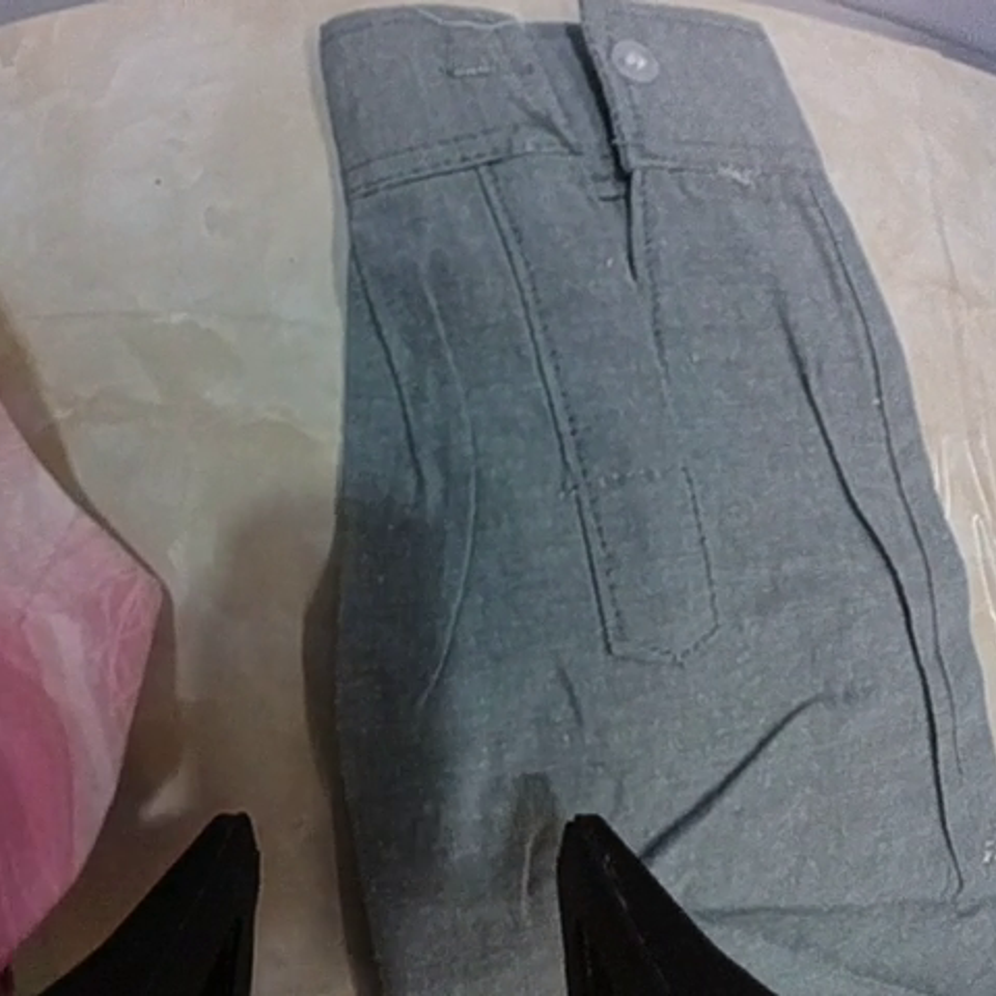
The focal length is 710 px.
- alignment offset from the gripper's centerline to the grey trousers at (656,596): 2 in right and 1 in up
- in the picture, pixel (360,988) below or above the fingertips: below
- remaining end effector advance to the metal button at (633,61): 4 in
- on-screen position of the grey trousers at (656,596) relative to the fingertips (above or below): above
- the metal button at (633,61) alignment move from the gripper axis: 2 in right and 5 in up
